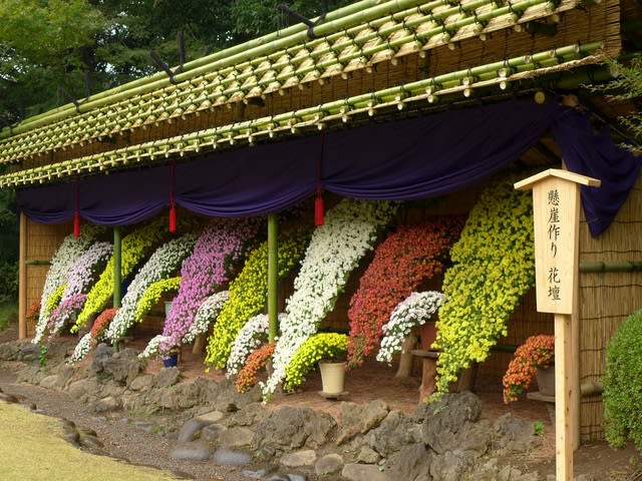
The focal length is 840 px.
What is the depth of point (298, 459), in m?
7.801
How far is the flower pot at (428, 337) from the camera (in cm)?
818.0
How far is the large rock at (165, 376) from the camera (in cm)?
1077.3
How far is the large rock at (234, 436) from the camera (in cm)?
853.9
